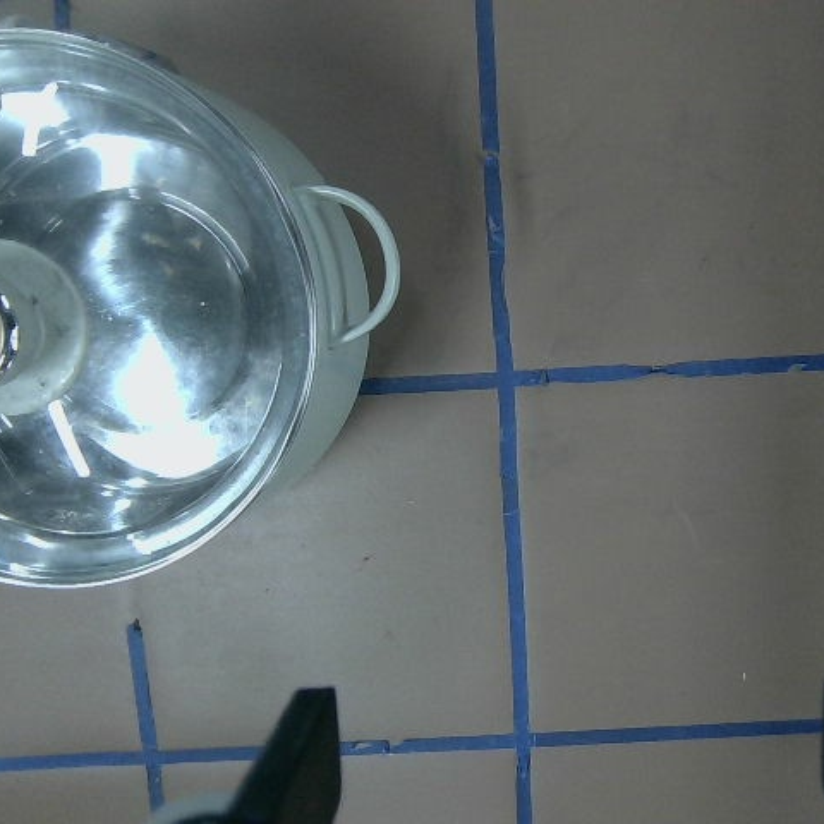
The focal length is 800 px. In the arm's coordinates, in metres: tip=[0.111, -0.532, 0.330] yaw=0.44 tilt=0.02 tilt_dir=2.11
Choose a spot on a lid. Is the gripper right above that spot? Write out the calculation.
Lid: at (141, 316)
Where the gripper would land: (539, 455)
Error right in the picture: about -0.216 m
Error up in the picture: about 0.088 m
Picture right, in the arm's axes = (cos(yaw), sin(yaw)) = (cos(0.44), sin(0.44)) = (0.905, 0.426)
Picture up, in the arm's axes = (-sin(yaw), cos(yaw)) = (-0.426, 0.905)
Move = error right * picture right + error up * picture up = -0.216 * (0.905, 0.426) + 0.088 * (-0.426, 0.905) = (-0.233, -0.012) m
Target = tip + move = (0.111, -0.532) + (-0.233, -0.012) = (-0.122, -0.544) m
Distance to move = sqrt((-0.233)^2 + (-0.012)^2) = 0.233 m
Lined up (within 0.02 m)? 0.233 >= 0.02, so no
